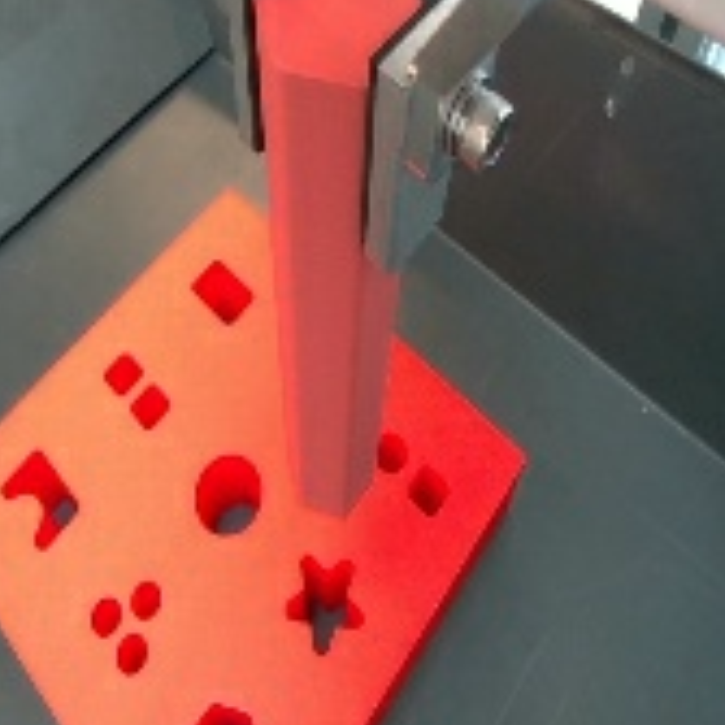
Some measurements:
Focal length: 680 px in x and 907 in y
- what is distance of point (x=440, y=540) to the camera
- 35 cm
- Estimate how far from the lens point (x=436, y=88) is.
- 11 cm
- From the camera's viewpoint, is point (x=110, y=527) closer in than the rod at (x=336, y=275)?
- No
